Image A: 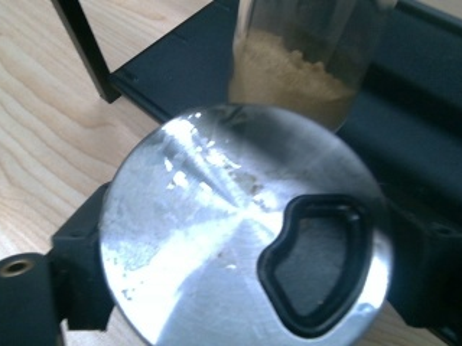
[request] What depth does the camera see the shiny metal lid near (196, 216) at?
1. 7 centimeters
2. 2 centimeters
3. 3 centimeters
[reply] 1
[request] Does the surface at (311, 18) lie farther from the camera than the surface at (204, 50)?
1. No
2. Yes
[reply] 1
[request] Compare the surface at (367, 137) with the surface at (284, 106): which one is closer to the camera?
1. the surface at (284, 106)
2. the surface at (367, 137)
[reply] 1
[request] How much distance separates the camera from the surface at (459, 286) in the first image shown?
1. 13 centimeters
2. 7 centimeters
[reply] 2
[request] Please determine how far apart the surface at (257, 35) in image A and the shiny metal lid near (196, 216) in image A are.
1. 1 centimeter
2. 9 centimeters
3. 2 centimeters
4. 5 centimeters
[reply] 2
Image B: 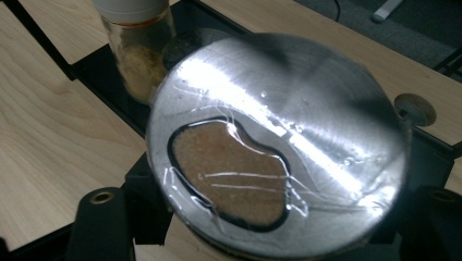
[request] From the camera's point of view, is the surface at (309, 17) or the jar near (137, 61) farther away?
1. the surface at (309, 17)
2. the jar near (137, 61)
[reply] 1
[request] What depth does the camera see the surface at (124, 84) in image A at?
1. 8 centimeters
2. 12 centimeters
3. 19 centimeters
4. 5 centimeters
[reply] 3
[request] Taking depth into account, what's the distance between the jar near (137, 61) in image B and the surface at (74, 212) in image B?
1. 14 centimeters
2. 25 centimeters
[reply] 1
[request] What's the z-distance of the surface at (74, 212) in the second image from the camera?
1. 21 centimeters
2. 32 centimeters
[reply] 1
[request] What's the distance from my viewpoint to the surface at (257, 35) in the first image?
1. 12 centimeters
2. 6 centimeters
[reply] 1
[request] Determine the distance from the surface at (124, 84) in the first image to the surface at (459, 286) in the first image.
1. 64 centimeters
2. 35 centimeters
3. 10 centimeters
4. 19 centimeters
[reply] 4
